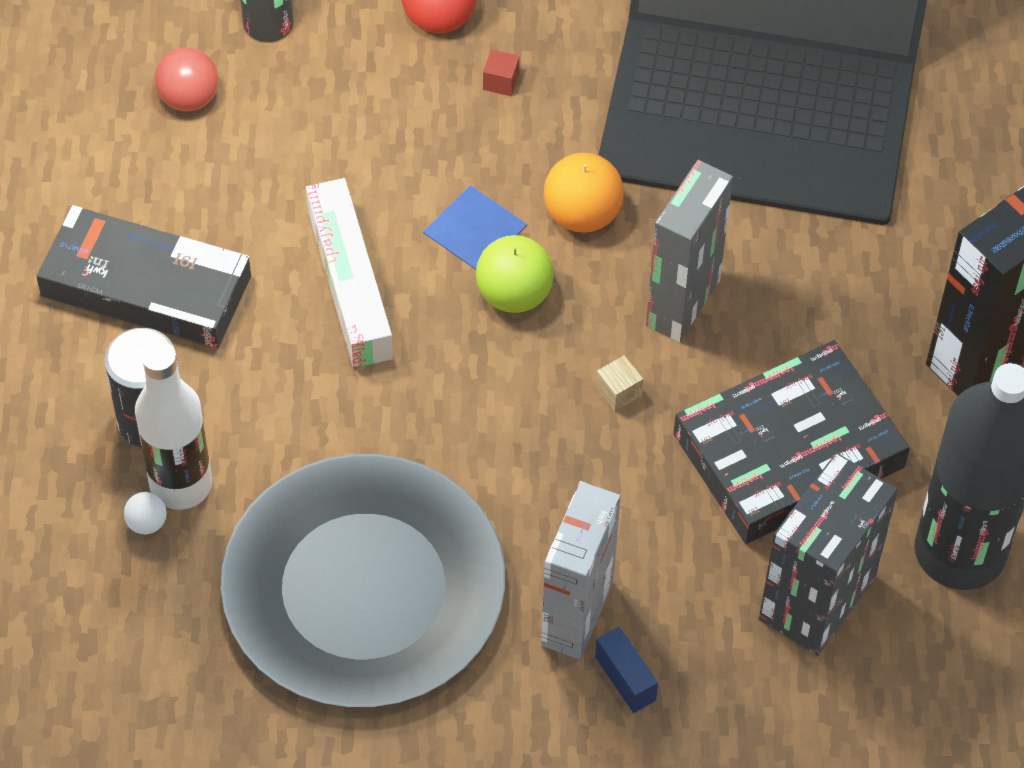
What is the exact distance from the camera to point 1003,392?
2526mm

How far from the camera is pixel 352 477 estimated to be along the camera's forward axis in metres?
2.814

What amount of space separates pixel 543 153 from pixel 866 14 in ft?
1.195

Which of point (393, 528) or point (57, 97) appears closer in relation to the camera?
point (393, 528)

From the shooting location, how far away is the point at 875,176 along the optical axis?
3.003 m

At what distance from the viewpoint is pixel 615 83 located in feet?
10.044

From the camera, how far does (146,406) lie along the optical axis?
8.790ft

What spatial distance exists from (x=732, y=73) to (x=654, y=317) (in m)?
0.319

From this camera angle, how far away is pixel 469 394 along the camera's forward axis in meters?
2.880

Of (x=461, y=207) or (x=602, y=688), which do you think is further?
(x=461, y=207)

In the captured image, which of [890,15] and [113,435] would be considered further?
[890,15]

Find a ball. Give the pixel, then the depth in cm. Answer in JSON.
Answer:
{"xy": [186, 79], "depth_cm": 300.0}

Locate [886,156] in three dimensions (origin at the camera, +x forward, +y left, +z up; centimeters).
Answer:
(301.6, -38.2, 23.2)

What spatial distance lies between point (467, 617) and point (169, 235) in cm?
50.5

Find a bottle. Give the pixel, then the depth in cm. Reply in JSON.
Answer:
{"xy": [976, 485], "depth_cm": 260.9}

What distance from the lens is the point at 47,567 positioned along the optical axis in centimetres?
277.8

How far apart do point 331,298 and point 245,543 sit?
0.293m

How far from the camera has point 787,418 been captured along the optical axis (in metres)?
2.823

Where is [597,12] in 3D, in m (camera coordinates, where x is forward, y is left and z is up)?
(3.123, -0.090, 0.392)
